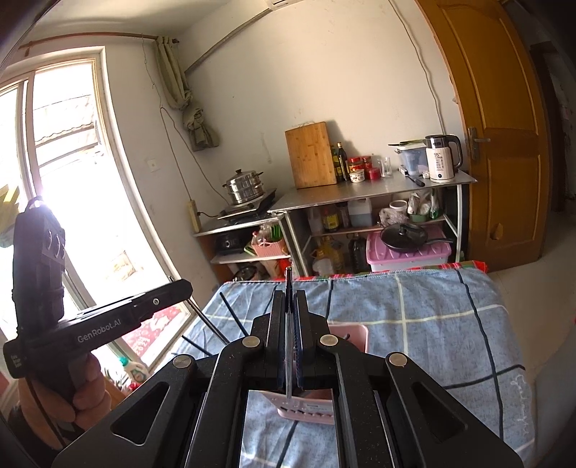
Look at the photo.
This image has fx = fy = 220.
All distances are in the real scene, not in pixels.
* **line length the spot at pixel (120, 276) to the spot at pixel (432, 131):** 4.70 meters
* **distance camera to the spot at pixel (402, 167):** 1.28 meters
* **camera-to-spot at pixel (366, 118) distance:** 1.25 meters
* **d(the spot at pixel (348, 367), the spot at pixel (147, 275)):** 3.73 meters
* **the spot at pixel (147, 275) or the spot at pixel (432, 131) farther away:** The spot at pixel (147, 275)
